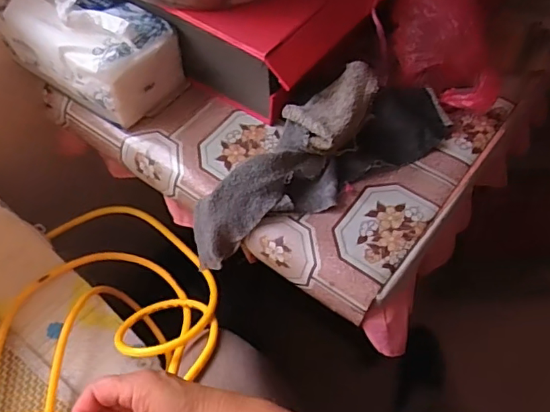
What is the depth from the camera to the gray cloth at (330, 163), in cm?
48.3
